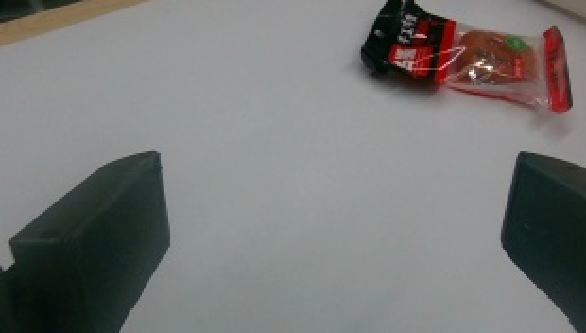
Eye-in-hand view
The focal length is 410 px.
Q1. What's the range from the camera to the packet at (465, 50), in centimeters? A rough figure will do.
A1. That's 31 centimeters.

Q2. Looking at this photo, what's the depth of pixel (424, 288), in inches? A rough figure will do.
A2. 8 inches from the camera.

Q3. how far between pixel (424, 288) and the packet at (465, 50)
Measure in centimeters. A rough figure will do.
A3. Around 20 centimeters, point to point.

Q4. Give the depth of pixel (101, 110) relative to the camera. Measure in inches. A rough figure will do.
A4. Looks like 11 inches.

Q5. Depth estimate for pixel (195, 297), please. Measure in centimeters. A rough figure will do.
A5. Maybe 20 centimeters.

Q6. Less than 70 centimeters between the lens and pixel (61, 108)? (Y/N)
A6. Y

